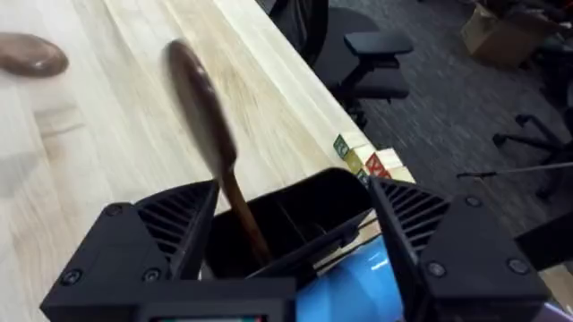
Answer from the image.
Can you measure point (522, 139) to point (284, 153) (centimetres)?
It comes to 210.6 centimetres.

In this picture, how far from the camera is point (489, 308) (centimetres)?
Maybe 10.4 centimetres.

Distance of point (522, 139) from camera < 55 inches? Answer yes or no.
No.

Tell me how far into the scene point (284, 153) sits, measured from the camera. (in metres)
Close to 0.460 metres.

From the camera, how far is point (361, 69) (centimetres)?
It's 102.4 centimetres away.

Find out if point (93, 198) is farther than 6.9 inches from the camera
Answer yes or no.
Yes.

